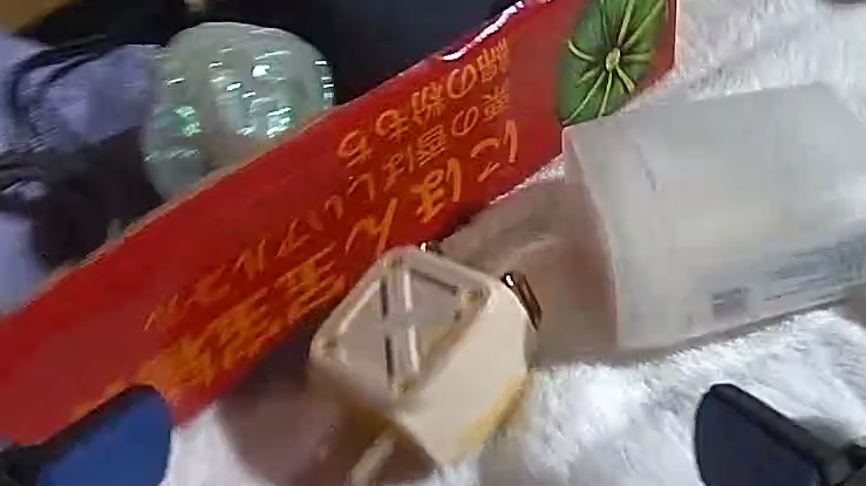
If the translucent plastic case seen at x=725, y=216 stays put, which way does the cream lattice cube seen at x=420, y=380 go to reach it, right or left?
right
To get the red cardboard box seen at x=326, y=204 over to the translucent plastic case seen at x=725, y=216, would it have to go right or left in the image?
right
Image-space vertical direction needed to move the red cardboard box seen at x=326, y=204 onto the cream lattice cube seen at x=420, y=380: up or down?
down
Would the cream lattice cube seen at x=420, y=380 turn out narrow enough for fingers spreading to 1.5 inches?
no
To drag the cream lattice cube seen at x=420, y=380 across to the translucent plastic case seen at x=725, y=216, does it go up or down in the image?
up
